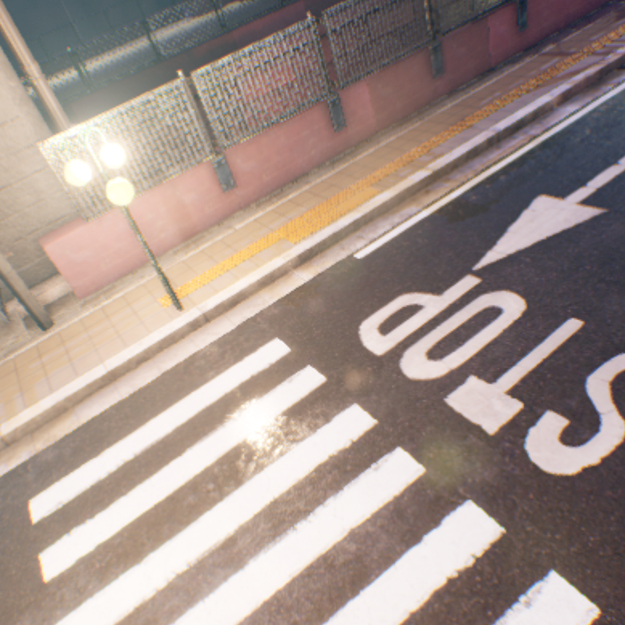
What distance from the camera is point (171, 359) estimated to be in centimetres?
645

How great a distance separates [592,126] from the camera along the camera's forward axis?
26.6ft

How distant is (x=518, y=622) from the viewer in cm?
322

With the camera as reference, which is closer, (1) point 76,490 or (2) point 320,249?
(1) point 76,490

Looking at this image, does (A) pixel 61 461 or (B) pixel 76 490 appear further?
(A) pixel 61 461

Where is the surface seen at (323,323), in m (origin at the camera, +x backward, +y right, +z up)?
(-6.16, 0.13, -0.14)

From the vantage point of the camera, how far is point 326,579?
3.76 metres

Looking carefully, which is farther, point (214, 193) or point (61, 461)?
point (214, 193)

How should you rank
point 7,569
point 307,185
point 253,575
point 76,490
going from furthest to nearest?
point 307,185 > point 76,490 > point 7,569 > point 253,575

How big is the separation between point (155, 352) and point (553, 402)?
4.61 metres

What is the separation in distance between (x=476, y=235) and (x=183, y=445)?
14.5 feet

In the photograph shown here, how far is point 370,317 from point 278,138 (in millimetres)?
4166

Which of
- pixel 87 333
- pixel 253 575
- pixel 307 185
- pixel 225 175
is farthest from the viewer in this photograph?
pixel 307 185

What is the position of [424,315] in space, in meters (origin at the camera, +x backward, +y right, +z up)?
(-5.76, 1.25, -0.05)

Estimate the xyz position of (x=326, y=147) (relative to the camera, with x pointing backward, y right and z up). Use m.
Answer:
(-9.25, 0.25, 2.92)

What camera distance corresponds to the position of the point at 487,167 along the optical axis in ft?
26.3

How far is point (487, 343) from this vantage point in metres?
5.17

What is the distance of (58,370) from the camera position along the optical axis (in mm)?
6611

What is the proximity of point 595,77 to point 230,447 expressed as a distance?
351 inches

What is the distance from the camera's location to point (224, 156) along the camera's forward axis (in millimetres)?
8187

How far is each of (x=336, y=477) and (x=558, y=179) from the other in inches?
210

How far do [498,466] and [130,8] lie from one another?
51420 mm

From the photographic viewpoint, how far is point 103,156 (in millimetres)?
6003
